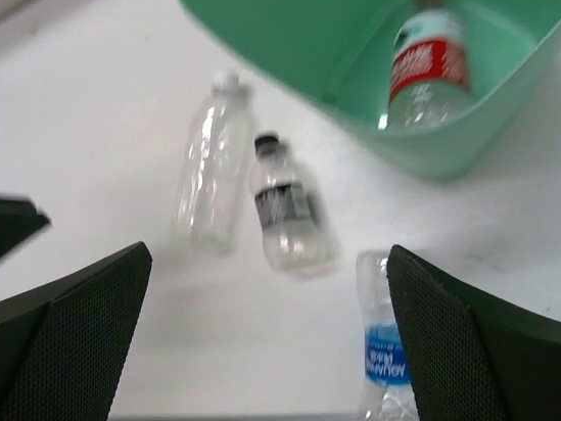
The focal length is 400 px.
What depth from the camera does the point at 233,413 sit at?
487 mm

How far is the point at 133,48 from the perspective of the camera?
590 mm

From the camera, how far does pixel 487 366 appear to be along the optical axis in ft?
0.246

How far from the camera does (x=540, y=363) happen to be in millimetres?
60

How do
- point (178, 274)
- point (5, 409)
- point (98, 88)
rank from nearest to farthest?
1. point (5, 409)
2. point (178, 274)
3. point (98, 88)

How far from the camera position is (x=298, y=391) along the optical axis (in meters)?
0.454

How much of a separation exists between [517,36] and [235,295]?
0.413m

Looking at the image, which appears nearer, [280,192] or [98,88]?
[280,192]

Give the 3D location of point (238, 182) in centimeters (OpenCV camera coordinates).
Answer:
(-5.3, -3.5, 50.3)

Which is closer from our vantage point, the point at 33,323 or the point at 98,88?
the point at 33,323

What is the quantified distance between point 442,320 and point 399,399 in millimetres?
361

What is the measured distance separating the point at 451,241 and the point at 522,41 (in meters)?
0.206

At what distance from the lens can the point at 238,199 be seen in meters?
0.501

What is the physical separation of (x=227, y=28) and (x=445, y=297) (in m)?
0.212

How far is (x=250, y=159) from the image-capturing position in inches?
19.61

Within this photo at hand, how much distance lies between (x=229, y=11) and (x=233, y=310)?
349mm

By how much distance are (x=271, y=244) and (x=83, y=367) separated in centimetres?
31.9

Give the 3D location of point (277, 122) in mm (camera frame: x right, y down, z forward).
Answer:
(-4, -107, 485)

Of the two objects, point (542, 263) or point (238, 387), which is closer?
point (542, 263)

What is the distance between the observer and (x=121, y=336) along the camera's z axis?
126 millimetres

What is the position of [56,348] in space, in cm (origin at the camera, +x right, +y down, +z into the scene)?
(-5.1, 3.2, 9.2)

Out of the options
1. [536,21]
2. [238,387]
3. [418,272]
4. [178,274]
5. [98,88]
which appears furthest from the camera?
[98,88]

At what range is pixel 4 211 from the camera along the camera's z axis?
0.293 m
